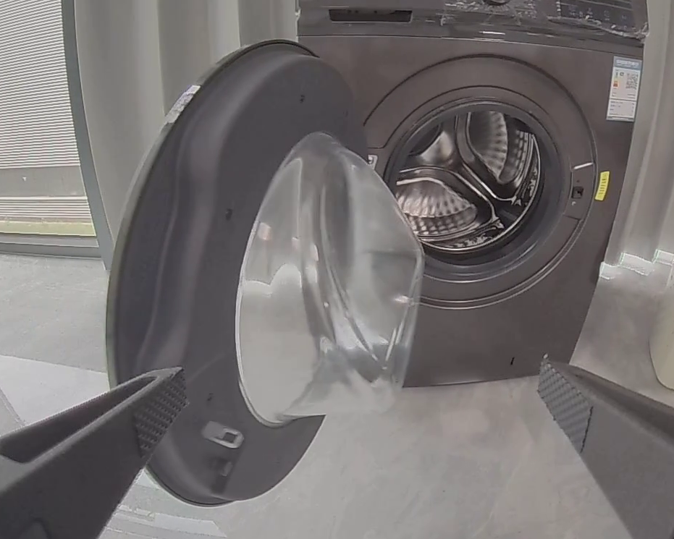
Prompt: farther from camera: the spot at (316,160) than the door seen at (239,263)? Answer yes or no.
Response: Yes.

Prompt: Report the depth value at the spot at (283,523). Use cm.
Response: Roughly 60 centimeters.

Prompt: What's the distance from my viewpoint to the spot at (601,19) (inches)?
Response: Approximately 16 inches.

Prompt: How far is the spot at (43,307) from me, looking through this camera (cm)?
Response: That's 107 centimeters.

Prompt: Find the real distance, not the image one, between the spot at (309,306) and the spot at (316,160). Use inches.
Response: About 5 inches.

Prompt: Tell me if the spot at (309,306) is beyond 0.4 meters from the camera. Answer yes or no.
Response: No.

